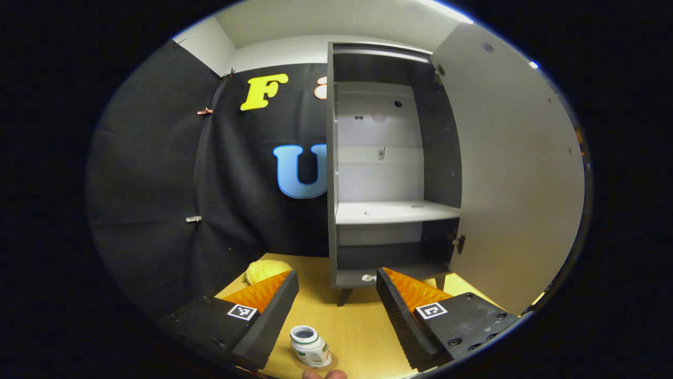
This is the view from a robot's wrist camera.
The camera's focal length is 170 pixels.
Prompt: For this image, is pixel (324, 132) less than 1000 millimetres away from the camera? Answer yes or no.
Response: yes

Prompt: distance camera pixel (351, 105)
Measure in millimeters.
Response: 639 millimetres

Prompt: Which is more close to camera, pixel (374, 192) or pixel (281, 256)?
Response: pixel (374, 192)

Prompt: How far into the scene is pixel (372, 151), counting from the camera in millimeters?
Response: 641 millimetres

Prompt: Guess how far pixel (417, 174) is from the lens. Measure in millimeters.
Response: 647 millimetres

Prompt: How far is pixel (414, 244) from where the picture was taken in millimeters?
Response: 599 millimetres

